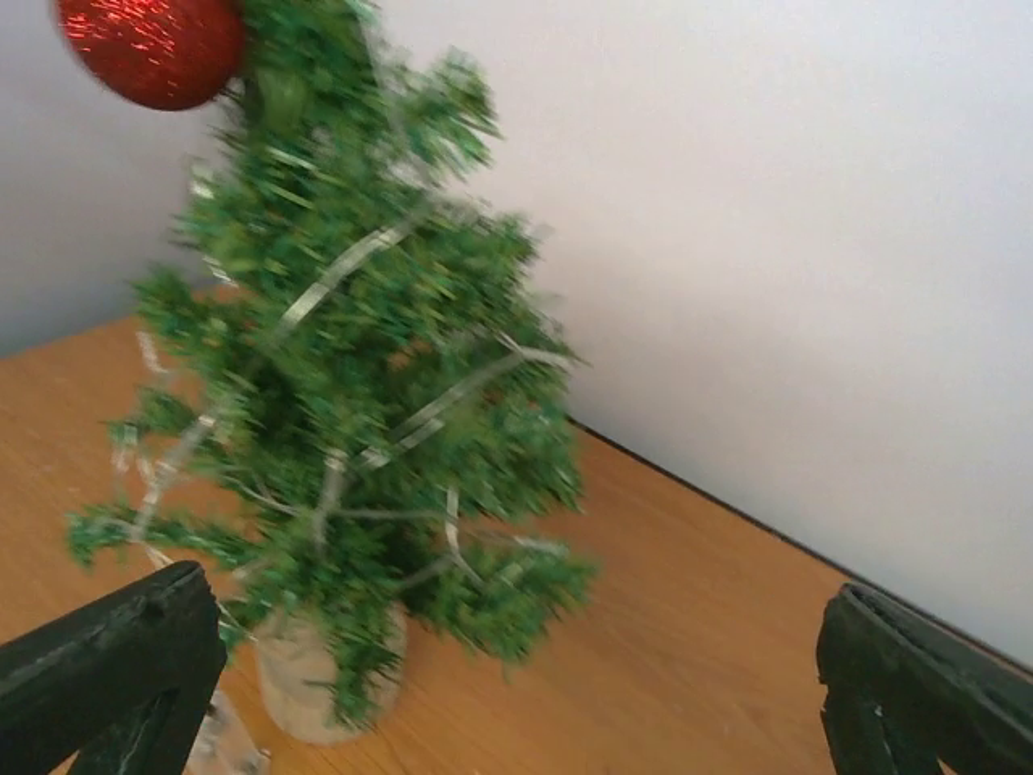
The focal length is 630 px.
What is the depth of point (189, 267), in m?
0.847
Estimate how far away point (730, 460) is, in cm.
65.5
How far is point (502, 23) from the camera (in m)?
0.589
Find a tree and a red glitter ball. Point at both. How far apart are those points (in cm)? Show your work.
Tree: pixel (381, 367), depth ~ 24.0 cm
Red glitter ball: pixel (167, 55), depth ~ 16.0 cm
Gap in the image plane ~ 8.7 cm
Depth gap = 24.0 - 16.0 = 8.0 cm
Distance = sqrt(gap in the image plane**2 + depth gap**2) = sqrt(8.7**2 + 8.0**2) = 11.8 cm
